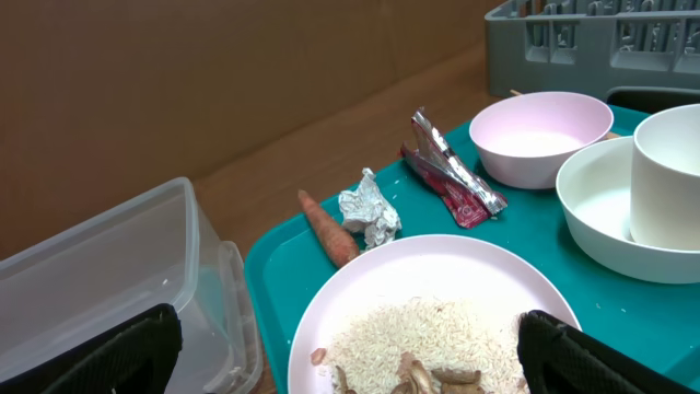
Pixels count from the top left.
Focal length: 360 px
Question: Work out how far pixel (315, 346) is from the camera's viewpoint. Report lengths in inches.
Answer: About 10.5 in.

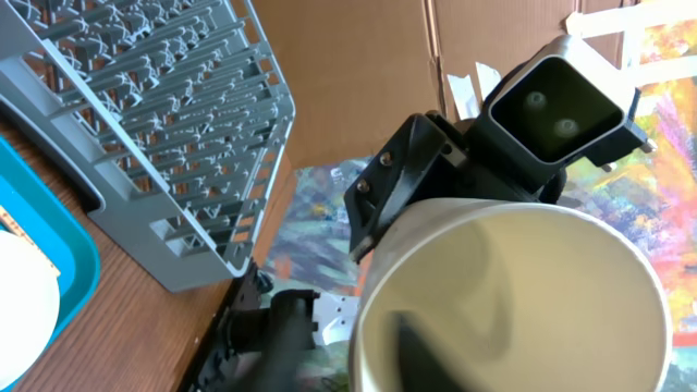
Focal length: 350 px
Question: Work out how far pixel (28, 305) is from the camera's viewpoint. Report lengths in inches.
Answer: About 11.0 in.

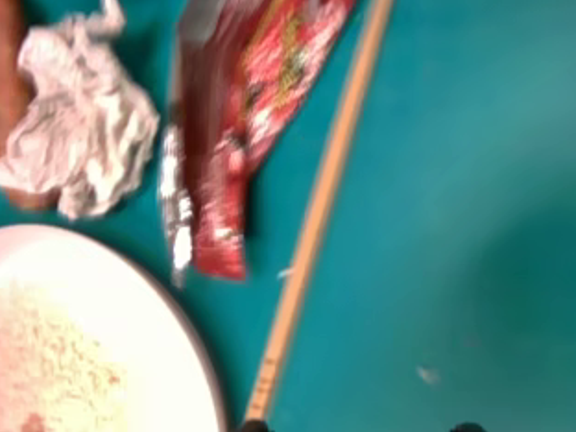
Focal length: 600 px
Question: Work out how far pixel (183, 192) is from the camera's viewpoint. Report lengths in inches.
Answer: About 9.3 in.

